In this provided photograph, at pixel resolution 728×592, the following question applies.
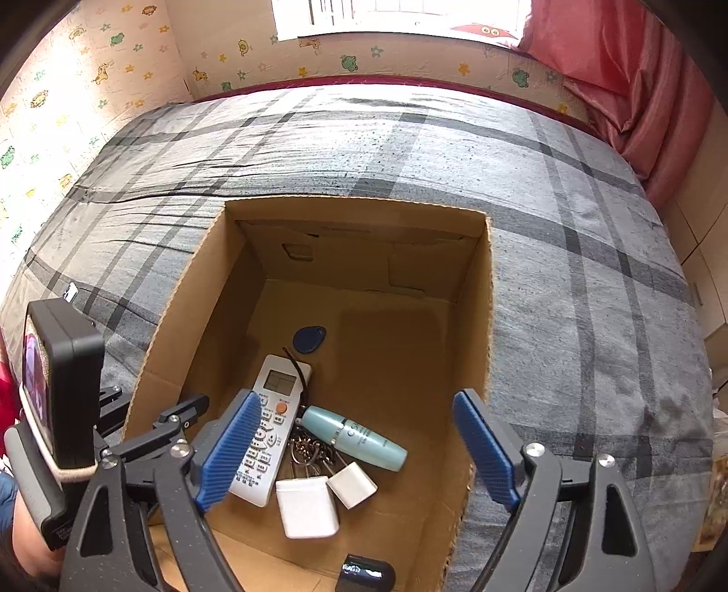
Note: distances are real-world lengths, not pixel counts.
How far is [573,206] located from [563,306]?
23.3 centimetres

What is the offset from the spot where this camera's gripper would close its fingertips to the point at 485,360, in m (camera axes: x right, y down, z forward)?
(0.066, -0.013, 0.007)

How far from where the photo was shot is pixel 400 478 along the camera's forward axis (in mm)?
200

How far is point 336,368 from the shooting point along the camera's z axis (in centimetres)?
25.1

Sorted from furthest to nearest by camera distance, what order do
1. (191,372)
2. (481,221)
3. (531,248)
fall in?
(531,248) → (191,372) → (481,221)

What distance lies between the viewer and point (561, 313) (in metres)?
0.26

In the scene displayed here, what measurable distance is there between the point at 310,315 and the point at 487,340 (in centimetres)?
18.4

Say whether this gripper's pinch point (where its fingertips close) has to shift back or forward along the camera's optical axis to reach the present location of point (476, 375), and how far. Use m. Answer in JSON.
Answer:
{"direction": "forward", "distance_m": 0.019}

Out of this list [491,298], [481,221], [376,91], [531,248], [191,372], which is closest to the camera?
[491,298]

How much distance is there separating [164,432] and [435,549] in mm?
187

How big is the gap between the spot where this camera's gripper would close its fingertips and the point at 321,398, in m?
0.12

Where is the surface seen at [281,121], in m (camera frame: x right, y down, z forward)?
(-0.189, -0.473, 0.547)

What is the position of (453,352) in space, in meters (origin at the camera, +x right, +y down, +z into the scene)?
(0.084, 0.033, 0.238)

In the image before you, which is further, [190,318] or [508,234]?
[508,234]

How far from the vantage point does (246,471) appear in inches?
7.57

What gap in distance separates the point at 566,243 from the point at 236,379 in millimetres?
453

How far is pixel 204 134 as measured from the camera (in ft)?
1.93

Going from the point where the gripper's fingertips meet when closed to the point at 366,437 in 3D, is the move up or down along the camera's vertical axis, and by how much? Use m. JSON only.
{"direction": "down", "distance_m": 0.055}

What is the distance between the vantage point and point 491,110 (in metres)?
0.51

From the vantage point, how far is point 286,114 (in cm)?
56.4

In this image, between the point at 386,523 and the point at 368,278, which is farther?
the point at 368,278

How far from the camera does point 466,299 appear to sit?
0.692ft

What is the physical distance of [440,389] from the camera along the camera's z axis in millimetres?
231

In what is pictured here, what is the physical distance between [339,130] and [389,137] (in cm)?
11.6

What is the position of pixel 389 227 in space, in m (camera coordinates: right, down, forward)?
(0.022, -0.065, 0.200)

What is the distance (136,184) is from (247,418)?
2.680 feet

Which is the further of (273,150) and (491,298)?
(273,150)
